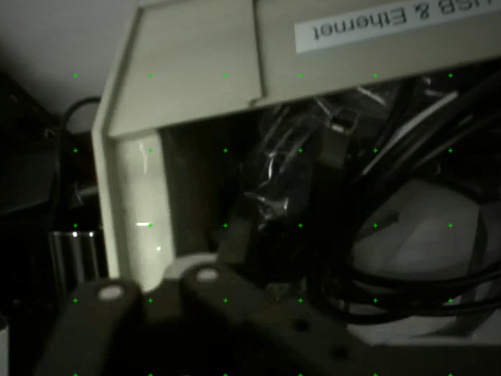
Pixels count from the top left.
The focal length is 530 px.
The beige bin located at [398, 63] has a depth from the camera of 16.0 cm.
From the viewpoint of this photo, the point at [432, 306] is 25.8 cm away.
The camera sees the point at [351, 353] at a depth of 8.2 cm.
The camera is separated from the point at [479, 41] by 15.6 cm.
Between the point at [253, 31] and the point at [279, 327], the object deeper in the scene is the point at [253, 31].
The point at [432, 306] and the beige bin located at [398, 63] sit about 14.6 cm from each other.
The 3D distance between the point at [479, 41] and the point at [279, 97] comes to 6.4 cm.
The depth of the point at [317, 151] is 19.9 cm.
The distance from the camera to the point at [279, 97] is 16.5 cm.
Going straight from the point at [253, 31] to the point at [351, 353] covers 12.1 cm.
